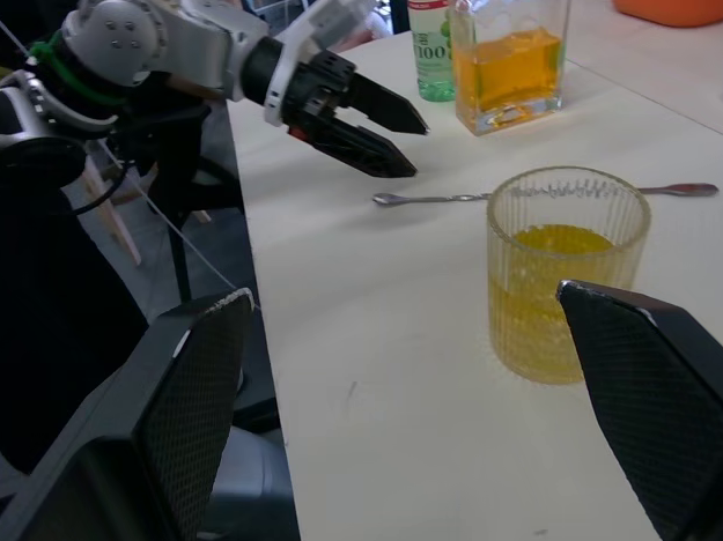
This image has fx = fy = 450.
Q1. Please report how much more distance separates the camera from the juice bottle at pixel 433,45 than from pixel 57,112. A rough figure will do.
A1. From the camera, the juice bottle at pixel 433,45 is more distant than pixel 57,112 by 0.14 meters.

Q2. what depth is pixel 300,494 at
A rough figure will do.
A2. From the look of it, pixel 300,494 is 0.23 meters from the camera.

Q3. Pixel 493,124: more than 0.2 meters from the lens or not? (yes/no)
A3. Yes.

Q4. Give the 3D distance separating pixel 620,60 and the juice bottle at pixel 433,45. A rough figure will do.
A4. A string stretched from pixel 620,60 to the juice bottle at pixel 433,45 would measure 0.22 meters.

Q5. Can you tell if pixel 465,353 is closer to the camera than pixel 654,375? (yes/no)
A5. No.

Q6. Tell me how far it is between pixel 654,375 and pixel 57,112. A rough figure will do.
A6. Straight-line distance, pixel 654,375 to pixel 57,112: 0.39 meters.

Q7. So is pixel 620,60 further from the camera than 0.4 meters, would you say? (yes/no)
A7. Yes.

